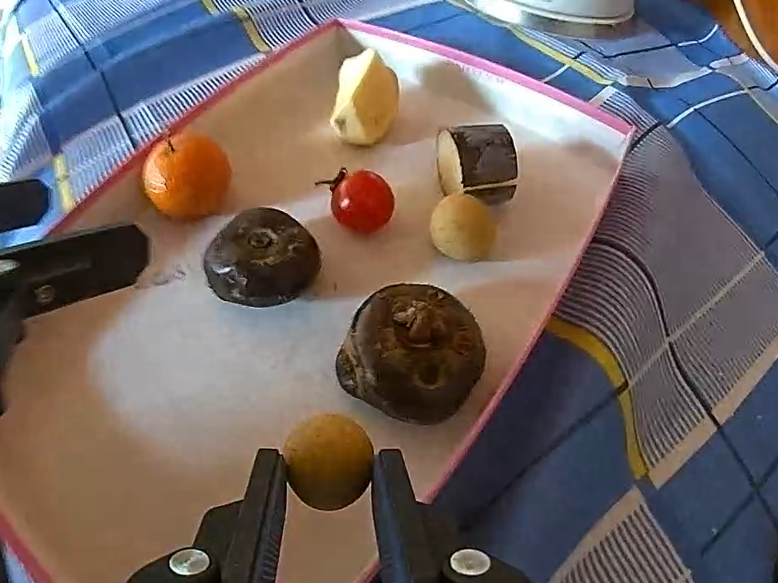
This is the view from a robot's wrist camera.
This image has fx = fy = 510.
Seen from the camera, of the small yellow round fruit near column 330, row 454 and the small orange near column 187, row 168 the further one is the small orange.
